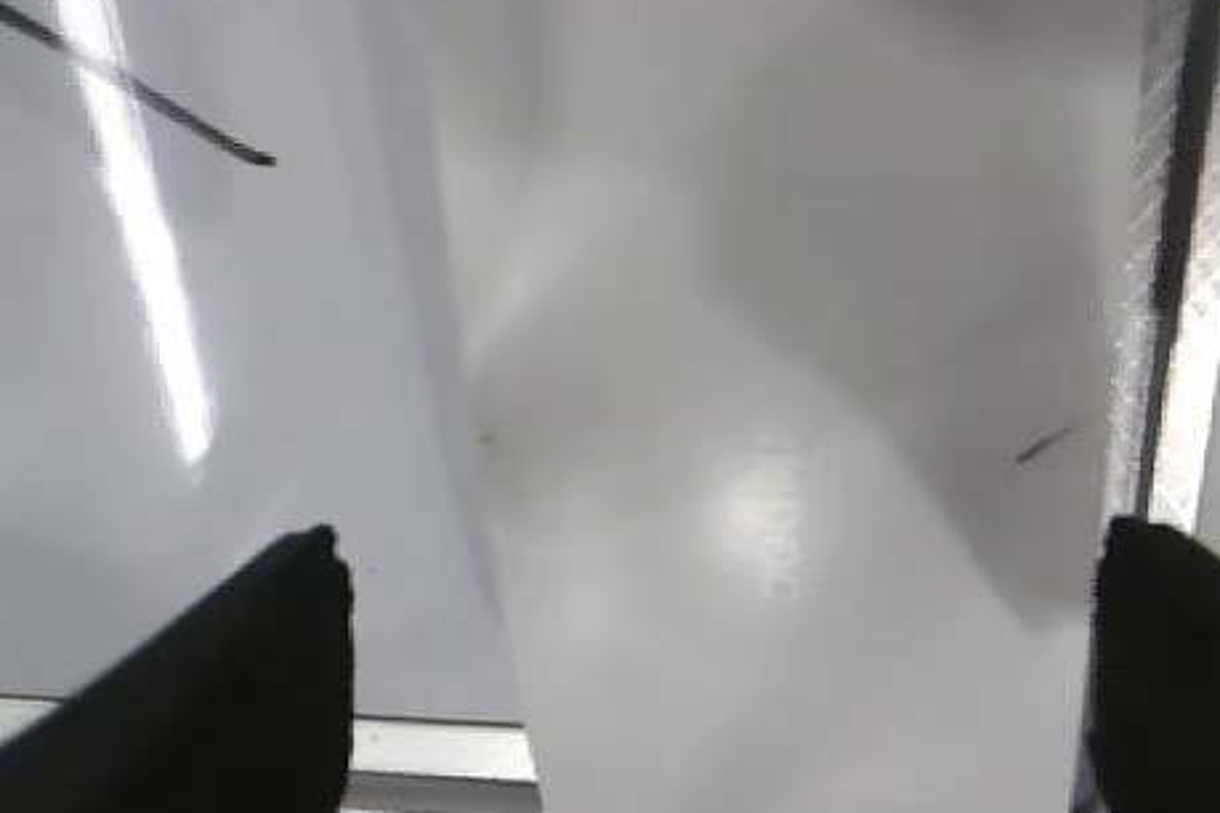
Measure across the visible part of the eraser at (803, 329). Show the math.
True size ≈ 6.2 cm
Edge pixels: (455, 329), (1120, 329)
Apparent size = 1120 - 455 = 665 px
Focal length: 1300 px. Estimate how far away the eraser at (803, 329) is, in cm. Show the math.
Depth = focal length × true size / apparent size = 1300 × 6.2 / 665 = 12.1 cm
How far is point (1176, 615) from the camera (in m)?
0.100
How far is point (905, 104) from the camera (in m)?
0.111
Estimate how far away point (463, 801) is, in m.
0.193
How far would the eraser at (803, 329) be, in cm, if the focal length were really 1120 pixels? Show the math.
Depth = focal length × true size / apparent size = 1120 × 6.2 / 665 = 10.4 cm
